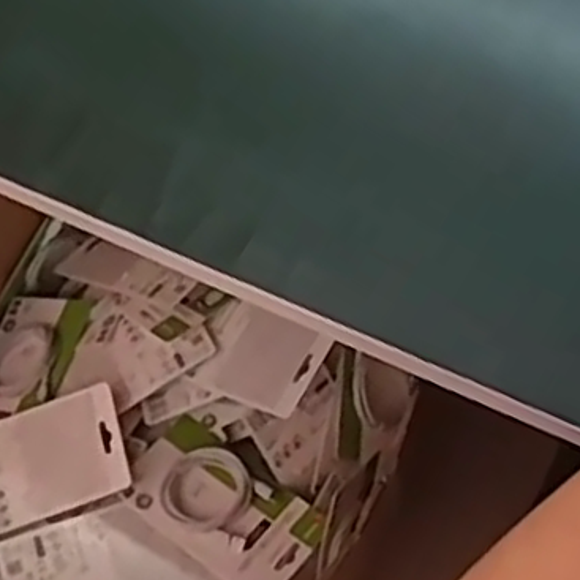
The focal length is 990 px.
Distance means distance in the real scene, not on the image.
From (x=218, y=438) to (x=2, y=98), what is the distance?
0.486 metres

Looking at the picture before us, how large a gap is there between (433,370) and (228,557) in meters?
0.463

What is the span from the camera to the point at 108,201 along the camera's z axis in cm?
49.2

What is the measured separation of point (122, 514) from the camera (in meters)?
0.884

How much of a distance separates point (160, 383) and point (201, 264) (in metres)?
0.460

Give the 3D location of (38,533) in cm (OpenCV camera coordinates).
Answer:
(-21.4, 20.9, 87.5)

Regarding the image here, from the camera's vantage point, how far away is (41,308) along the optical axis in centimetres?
101.1

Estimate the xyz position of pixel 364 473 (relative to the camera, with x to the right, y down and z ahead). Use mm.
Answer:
(69, 168, 904)

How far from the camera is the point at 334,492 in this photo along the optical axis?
91.6 centimetres

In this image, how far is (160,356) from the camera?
3.058ft

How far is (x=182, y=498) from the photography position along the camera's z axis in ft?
2.947

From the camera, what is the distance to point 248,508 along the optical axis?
88.9 centimetres

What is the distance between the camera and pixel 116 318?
0.969 meters

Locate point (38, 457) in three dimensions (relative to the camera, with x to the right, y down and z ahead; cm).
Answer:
(-21.9, 14.8, 89.4)

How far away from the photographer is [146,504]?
88.3 cm

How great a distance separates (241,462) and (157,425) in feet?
0.289
